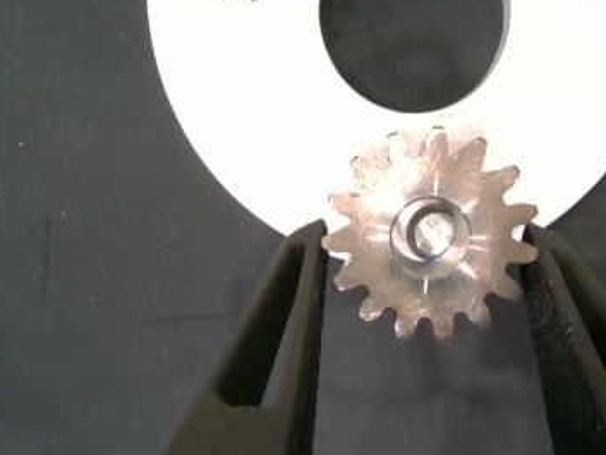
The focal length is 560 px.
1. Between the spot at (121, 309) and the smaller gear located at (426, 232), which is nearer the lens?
the smaller gear located at (426, 232)
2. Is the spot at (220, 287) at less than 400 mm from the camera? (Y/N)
Y
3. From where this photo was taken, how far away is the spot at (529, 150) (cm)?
15.2 cm
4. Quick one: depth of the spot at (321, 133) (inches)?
6.2 in
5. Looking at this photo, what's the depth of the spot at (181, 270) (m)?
0.173 m
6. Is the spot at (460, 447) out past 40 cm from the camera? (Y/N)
N
